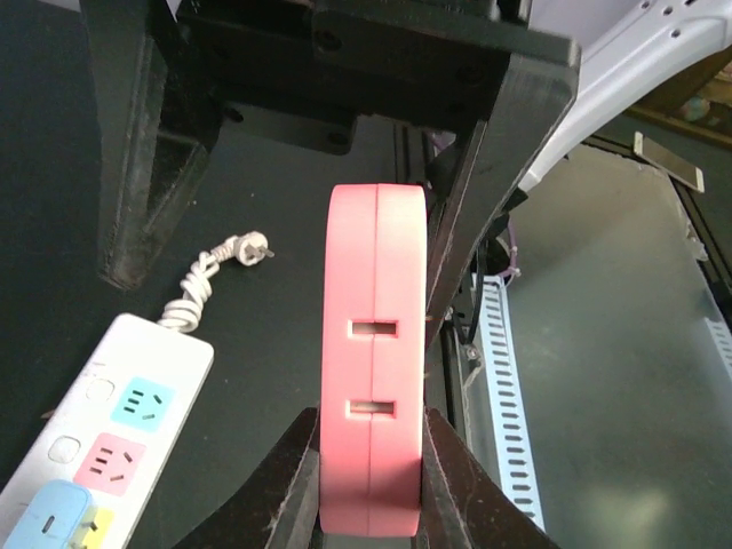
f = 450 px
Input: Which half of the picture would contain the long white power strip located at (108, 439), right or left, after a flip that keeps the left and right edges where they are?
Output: left
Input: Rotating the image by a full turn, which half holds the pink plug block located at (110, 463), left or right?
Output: left
